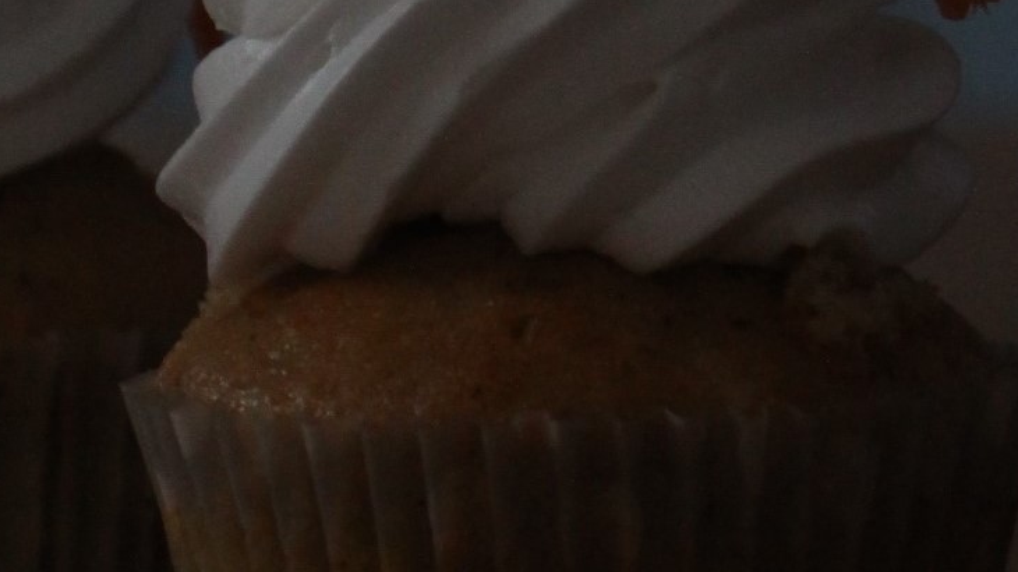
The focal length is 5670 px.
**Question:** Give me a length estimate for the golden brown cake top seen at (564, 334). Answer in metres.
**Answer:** The estimated length of the golden brown cake top seen at (564, 334) is 0.060 m.

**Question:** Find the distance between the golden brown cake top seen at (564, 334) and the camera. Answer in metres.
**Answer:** In this image, the depth of the golden brown cake top seen at (564, 334) is roughly 0.422 m.

